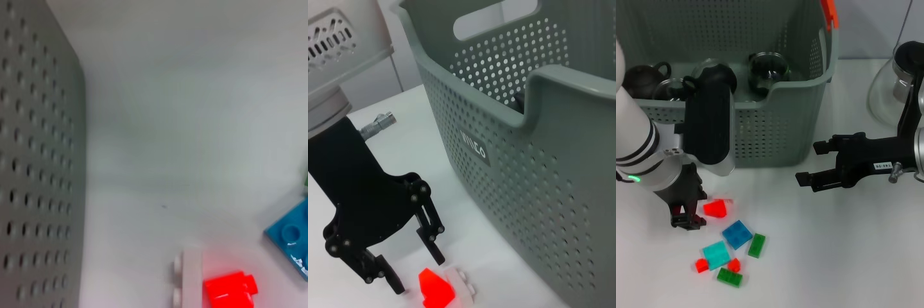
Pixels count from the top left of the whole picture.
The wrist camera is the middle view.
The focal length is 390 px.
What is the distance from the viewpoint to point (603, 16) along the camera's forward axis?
464 millimetres

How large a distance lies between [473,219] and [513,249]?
0.059m

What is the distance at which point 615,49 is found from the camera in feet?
1.542

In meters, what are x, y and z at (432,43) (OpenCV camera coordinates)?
(-0.032, -0.122, 0.429)

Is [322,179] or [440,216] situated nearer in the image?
[322,179]

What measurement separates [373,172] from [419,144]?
27.6 centimetres

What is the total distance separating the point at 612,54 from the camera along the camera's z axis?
0.477 m

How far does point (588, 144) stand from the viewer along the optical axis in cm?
16.9

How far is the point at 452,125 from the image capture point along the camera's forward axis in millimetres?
347

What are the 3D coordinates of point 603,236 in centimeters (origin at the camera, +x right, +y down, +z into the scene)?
(7.1, 4.1, 19.5)

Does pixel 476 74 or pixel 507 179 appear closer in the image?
pixel 507 179

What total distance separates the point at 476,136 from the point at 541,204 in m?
0.079

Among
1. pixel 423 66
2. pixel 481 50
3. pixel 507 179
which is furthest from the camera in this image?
pixel 481 50

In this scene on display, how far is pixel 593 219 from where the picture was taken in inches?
7.71

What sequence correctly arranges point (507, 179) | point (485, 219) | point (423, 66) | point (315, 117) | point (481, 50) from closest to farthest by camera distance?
point (315, 117)
point (507, 179)
point (423, 66)
point (485, 219)
point (481, 50)

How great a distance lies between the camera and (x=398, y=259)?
1.216 feet

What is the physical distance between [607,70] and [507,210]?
28.7cm

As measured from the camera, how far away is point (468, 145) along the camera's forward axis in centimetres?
32.2

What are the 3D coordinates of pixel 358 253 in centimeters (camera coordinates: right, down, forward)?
(-7.6, 7.4, 28.8)

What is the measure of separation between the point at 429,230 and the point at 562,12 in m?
0.313

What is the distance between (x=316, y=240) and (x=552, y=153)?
12.36 inches

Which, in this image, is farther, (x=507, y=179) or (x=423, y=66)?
(x=423, y=66)

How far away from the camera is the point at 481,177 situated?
1.066 ft
